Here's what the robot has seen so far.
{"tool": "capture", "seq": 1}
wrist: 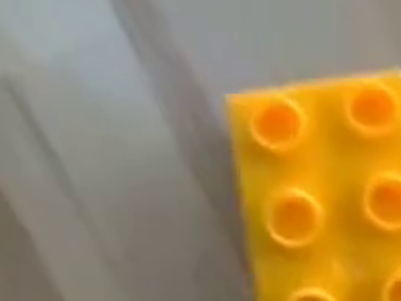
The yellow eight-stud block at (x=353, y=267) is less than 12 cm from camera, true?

Yes.

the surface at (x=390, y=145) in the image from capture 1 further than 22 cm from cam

No.

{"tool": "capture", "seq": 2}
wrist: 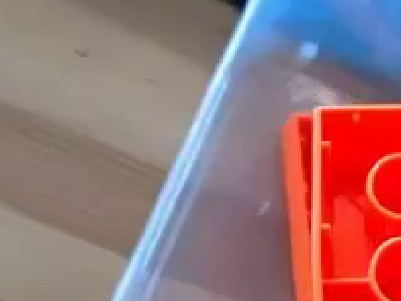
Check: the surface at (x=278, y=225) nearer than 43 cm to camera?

Yes.

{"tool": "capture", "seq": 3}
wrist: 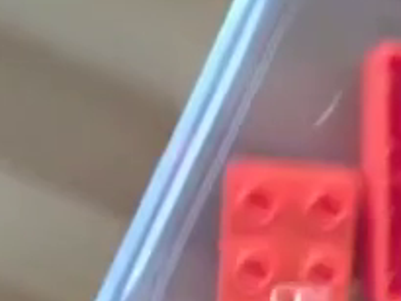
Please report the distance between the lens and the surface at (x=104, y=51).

Roughly 17.6 cm from the viewpoint.

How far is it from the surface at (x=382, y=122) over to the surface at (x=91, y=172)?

It comes to 7.9 cm.

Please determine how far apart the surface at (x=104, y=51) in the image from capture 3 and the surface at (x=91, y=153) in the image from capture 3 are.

Somewhere around 2.6 cm.

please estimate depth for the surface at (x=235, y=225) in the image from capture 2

The surface at (x=235, y=225) in the image from capture 2 sits about 23.1 cm away.

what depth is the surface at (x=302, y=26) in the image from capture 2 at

Its depth is about 22.2 cm.

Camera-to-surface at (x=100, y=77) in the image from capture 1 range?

Somewhere near 13.8 cm.

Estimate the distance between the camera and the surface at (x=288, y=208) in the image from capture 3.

Somewhere near 14.1 cm.

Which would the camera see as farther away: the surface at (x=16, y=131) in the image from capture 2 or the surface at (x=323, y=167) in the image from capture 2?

I'd go with the surface at (x=16, y=131) in the image from capture 2.

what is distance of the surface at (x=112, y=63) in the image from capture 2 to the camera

Depth: 23.4 cm.

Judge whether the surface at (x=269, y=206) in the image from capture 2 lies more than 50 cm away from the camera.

No.

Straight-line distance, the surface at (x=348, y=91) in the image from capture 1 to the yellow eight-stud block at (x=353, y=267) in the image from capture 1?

They're about 2.9 cm apart.

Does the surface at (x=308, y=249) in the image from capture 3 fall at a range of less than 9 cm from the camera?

No.

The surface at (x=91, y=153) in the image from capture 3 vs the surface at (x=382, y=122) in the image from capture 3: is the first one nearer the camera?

No.

